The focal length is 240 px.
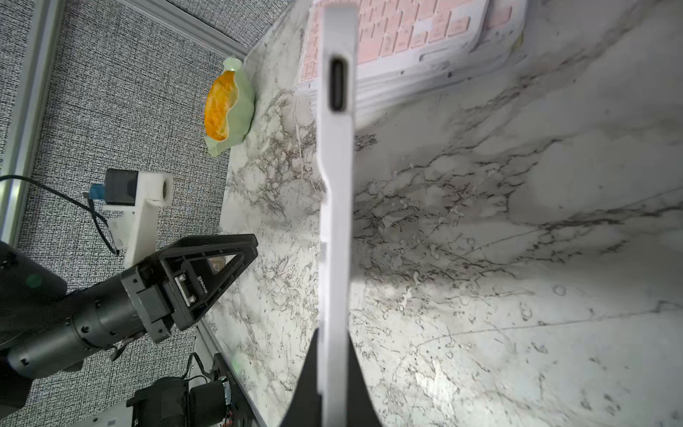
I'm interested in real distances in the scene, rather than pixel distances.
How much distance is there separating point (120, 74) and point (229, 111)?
0.348 m

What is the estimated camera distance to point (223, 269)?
24.7 cm

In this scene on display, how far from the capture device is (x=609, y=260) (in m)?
0.137

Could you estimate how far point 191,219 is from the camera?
707 millimetres

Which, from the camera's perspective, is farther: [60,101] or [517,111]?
[60,101]

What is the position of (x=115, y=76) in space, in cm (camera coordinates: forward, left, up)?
(57.4, 56.3, 31.8)

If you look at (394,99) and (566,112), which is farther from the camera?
(394,99)

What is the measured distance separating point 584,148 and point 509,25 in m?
0.089

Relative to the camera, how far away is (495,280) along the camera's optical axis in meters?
0.174

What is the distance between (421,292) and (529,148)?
5.03 inches

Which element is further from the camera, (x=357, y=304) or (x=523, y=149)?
(x=357, y=304)

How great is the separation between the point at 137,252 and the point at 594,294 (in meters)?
0.336

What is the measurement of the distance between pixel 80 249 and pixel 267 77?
586 mm

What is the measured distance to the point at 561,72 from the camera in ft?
0.524

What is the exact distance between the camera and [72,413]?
565 mm

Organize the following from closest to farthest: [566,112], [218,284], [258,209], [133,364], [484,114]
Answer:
[566,112], [484,114], [218,284], [258,209], [133,364]

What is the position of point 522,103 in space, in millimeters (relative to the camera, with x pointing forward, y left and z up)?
(174, -128, 72)

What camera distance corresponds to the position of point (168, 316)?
0.694ft

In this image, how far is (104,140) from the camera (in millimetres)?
571

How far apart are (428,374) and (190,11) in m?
0.905

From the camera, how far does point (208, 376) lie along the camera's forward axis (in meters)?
0.528

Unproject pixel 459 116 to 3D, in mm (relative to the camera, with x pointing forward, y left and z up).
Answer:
(207, -100, 76)

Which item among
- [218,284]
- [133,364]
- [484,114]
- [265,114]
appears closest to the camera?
[484,114]
